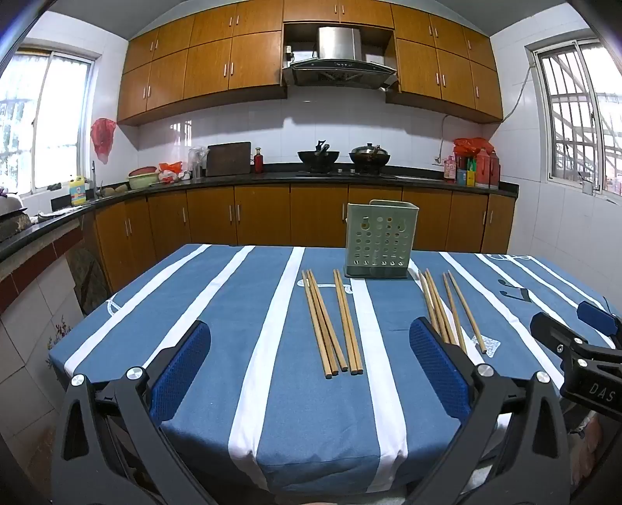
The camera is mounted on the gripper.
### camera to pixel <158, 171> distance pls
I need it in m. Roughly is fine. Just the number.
1.9

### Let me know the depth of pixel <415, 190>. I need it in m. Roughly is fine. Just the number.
1.5

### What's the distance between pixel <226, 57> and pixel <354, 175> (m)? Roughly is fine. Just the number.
1.4

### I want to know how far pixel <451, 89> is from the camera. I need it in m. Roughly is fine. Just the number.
1.4

